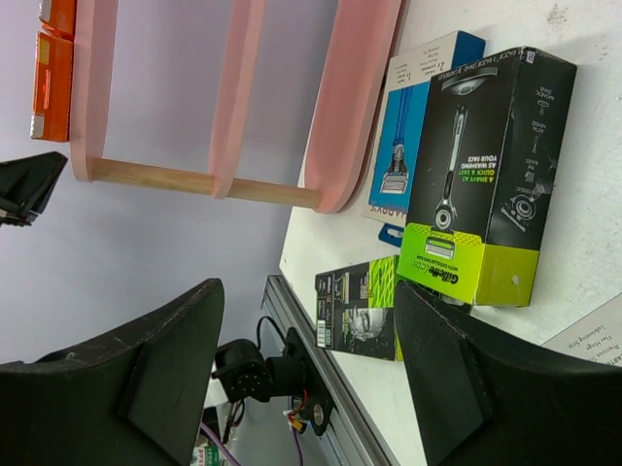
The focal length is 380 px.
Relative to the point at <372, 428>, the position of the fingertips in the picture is higher.
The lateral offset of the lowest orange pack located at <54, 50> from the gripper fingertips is 0.240 meters to the left.
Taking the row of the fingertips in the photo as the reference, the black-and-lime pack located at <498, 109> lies above it.
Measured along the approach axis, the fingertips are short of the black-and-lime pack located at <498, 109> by 0.158 meters.
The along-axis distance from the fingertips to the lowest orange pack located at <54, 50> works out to 0.284 meters.
